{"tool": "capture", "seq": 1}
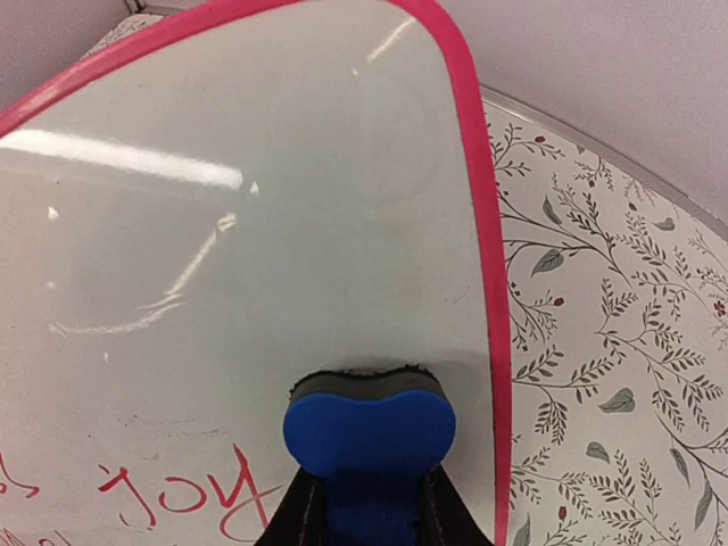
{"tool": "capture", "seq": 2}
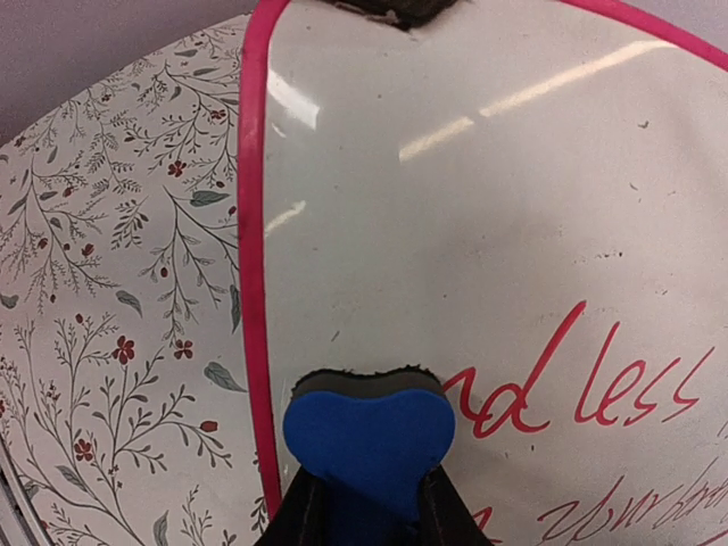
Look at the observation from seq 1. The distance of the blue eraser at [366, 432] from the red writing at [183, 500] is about 8.2 centimetres.
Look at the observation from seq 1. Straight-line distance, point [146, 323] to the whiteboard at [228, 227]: 3.3 centimetres.
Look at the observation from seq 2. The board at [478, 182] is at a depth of 8.0 centimetres.
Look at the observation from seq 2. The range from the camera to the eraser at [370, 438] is 7.8 centimetres.
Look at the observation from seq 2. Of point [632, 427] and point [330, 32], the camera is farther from point [632, 427].
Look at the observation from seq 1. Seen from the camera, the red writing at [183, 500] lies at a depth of 10.7 centimetres.
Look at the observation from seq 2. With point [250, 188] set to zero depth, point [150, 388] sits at 14.0 centimetres.
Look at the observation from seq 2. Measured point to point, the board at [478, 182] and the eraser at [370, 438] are 6.0 centimetres apart.
